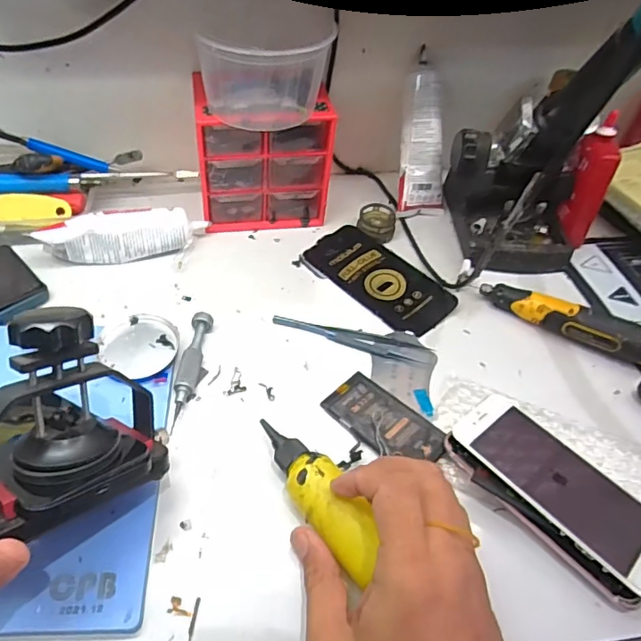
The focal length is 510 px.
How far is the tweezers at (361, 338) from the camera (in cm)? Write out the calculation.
Edge pixels: (274, 323), (435, 356)
Actual span across the line of sight ≈ 13.7 cm
Span in pixels = √((435 − 274)² + (356 − 323)²) = 164 px
Depth = focal length × actual span ÷ span in pixels = 510 × 13.7 ÷ 164 = 42.6 cm
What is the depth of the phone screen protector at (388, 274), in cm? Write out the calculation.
Edge pixels: (318, 239), (439, 323)
Actual span across the line of sight ≈ 13.9 cm
Span in pixels = √((439 − 318)² + (323 − 239)²) = 147 px
Depth = focal length × actual span ÷ span in pixels = 510 × 13.9 ÷ 147 = 48.2 cm
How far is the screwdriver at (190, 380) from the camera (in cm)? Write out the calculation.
Edge pixels: (211, 315), (167, 432)
Actual span across the line of sight ≈ 9.6 cm
Span in pixels = √((211 − 167)² + (432 − 315)²) = 125 px
Depth = focal length × actual span ÷ span in pixels = 510 × 9.6 ÷ 125 = 39.2 cm
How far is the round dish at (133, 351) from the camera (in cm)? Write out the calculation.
Edge pixels: (99, 346), (180, 346)
Actual span across the line of sight ≈ 6.4 cm
Span in pixels = 180 − 99 = 81 px
Depth = focal length × actual span ÷ span in pixels = 510 × 6.4 ÷ 81 = 40.3 cm
